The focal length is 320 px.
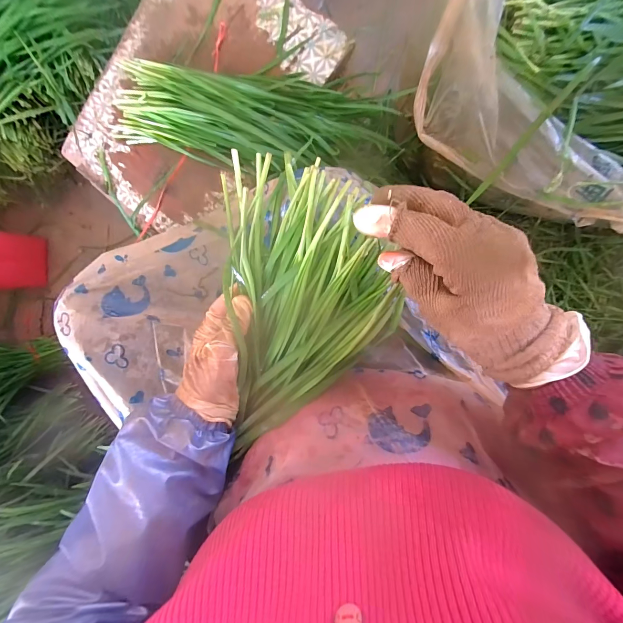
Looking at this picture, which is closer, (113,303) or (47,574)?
(47,574)

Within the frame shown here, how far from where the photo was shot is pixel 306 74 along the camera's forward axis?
476mm

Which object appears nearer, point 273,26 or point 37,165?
point 273,26

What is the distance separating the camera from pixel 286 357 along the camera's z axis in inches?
11.41

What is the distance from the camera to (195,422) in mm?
274

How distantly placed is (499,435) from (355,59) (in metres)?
0.804

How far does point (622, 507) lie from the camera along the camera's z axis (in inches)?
7.79

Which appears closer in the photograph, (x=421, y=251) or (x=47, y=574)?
(x=421, y=251)

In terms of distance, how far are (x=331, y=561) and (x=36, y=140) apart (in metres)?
0.892

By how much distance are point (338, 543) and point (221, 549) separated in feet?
0.251

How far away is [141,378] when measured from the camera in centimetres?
36.5

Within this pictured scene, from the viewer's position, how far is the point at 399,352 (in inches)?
13.44

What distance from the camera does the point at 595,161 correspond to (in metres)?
0.373

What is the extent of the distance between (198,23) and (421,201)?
517mm

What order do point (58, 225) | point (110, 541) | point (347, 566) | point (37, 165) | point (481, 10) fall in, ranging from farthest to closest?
1. point (58, 225)
2. point (37, 165)
3. point (481, 10)
4. point (110, 541)
5. point (347, 566)

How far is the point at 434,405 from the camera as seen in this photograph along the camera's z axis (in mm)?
275

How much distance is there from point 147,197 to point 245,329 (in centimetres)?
38.9

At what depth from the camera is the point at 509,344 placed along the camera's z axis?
0.207 m

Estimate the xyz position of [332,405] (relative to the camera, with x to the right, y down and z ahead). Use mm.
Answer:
(19, 84, 284)

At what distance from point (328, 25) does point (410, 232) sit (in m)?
0.452

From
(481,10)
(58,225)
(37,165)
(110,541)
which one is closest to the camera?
(110,541)

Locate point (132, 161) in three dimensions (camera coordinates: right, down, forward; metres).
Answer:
(-0.301, -0.252, 0.535)

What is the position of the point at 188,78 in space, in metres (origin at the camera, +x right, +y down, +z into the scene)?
(-0.181, -0.341, 0.466)
